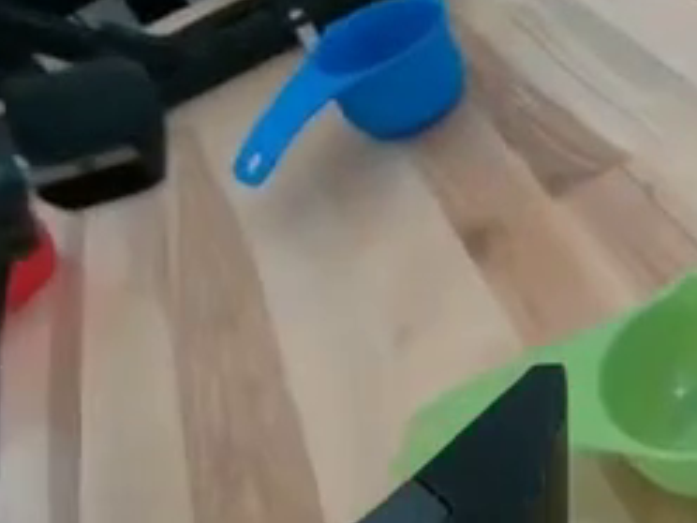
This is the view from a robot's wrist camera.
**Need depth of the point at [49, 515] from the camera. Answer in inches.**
About 15.2 inches.

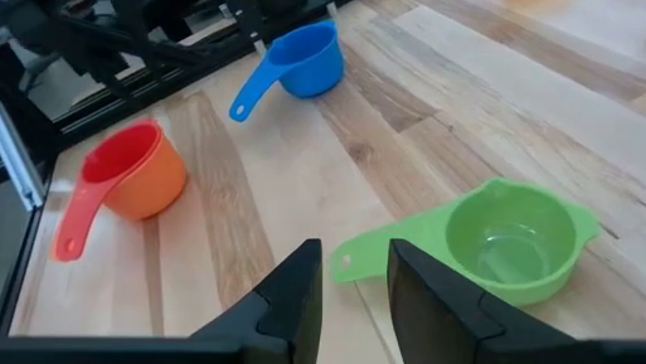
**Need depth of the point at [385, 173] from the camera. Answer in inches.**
About 12.4 inches.

